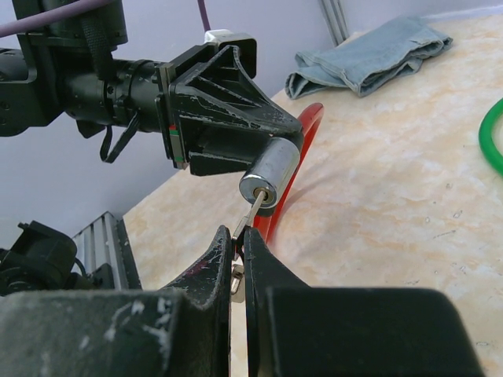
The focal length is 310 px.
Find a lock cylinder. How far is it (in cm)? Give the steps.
Location: (271, 171)
Edges: (252, 162), (288, 181)
Size in the image = √((288 - 252)² + (181 - 162)²) = 41 px
True size ≈ 2.4 cm
Distance from the camera = focal length × true size / size in the image = 310 × 2.4 / 41 = 18.1 cm
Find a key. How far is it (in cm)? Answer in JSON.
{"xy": [253, 210], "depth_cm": 15.9}
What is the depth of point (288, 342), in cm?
3.1
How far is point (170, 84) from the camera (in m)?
0.195
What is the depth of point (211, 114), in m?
0.197
